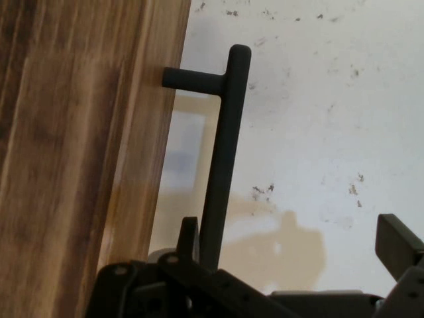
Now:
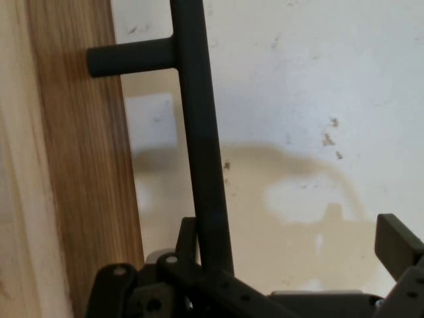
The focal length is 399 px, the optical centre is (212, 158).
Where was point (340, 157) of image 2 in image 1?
[360, 205]
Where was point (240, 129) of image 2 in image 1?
[288, 164]
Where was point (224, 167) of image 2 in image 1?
[268, 189]
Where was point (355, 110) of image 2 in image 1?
[378, 173]
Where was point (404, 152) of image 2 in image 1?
[409, 214]
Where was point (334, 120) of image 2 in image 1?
[361, 176]
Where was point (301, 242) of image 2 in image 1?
[314, 264]
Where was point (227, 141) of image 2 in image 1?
[276, 170]
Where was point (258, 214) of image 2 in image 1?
[285, 233]
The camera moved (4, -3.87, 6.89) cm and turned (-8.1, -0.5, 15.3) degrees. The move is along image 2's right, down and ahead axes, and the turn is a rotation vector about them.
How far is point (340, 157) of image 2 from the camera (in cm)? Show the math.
In image 1: (360, 205)
Lens distortion: small
Without the rotation = (360, 205) rotated by (8.1, 0.5, -15.3) degrees = (364, 108)
Shift in y = 108 - 157 = -49 px
Pixels from centre = 108 - 158 = -50 px
Depth = (focal length · move down - pixels from centre · move ahead) / shift = (399 · (-3.87) - (-50) · 6.89) / (-49) = (-1544.13 - (-344.5)) / (-49) = -1199.63 / (-49) = 24.5 cm
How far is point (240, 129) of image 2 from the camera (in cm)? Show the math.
In image 1: (288, 164)
Lens distortion: small
Without the rotation = (288, 164) rotated by (8.1, 0.5, -15.3) degrees = (284, 87)
Shift in x = 284 - 240 = 44 px
Pixels from centre = 284 - 212 = 72 px
Depth = (focal length · move right - pixels from centre · move ahead) / shift = (399 · 4 - 72 · 6.89) / 44 = (1596 - 496.08) / 44 = 1099.92 / 44 = 25.0 cm
